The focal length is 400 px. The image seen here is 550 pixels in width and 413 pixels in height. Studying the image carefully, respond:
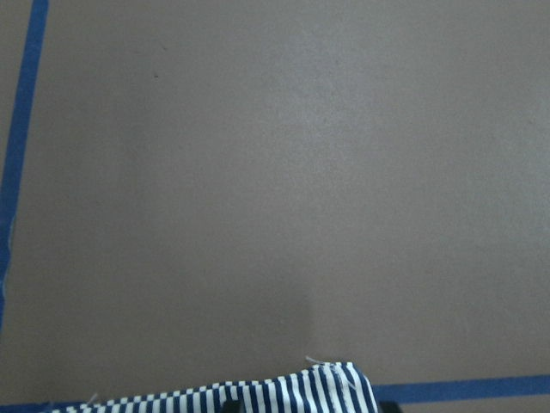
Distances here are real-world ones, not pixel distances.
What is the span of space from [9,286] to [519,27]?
37.8 centimetres

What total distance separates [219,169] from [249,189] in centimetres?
2.2

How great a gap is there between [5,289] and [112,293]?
5.2 cm

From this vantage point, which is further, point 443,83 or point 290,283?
point 443,83

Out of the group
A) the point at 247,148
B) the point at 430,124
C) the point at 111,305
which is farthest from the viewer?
the point at 430,124

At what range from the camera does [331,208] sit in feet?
0.776

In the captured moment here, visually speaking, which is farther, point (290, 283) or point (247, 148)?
point (247, 148)

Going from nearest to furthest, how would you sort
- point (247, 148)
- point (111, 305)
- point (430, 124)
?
point (111, 305) < point (247, 148) < point (430, 124)

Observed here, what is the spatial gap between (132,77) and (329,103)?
4.91 inches

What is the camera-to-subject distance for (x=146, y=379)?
0.647 feet

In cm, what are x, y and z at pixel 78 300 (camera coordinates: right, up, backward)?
(-10.1, -4.9, -20.4)

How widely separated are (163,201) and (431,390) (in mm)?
179

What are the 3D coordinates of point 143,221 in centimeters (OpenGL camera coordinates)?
(-7.3, -0.9, -22.0)

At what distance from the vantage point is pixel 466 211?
9.73 inches

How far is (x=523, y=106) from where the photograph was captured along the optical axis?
0.277 metres

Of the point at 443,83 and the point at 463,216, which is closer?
the point at 463,216

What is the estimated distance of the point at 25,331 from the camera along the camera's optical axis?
7.75 inches

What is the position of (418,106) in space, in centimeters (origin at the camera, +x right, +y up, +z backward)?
(9.5, 6.6, -26.6)

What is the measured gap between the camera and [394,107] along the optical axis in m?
0.264

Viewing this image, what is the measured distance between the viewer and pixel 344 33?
27.7 centimetres

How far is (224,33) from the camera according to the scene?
0.868 ft

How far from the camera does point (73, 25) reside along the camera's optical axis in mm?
252

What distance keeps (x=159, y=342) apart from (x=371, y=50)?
0.751ft
